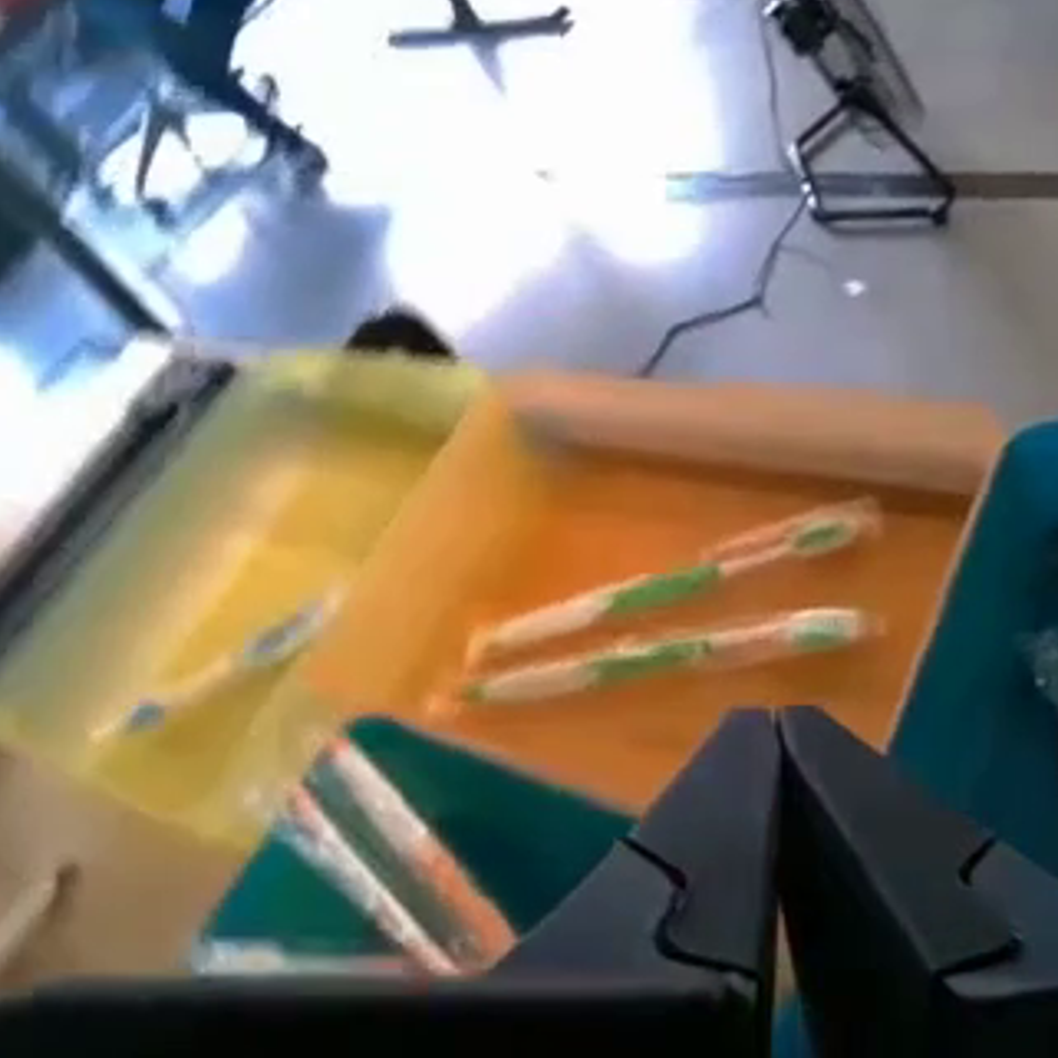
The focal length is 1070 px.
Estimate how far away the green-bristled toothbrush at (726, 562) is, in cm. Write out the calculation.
Actual span ≈ 19.9 cm
Edges: (469, 648), (878, 512)
Span in pixels = √((878 - 469)² + (648 - 512)²) = 431 px
Distance = focal length × actual span / span in pixels = 1070 × 19.9 / 431 = 49.4 cm
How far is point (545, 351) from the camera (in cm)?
213.1
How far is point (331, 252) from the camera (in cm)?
271.4
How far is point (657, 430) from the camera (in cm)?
51.3
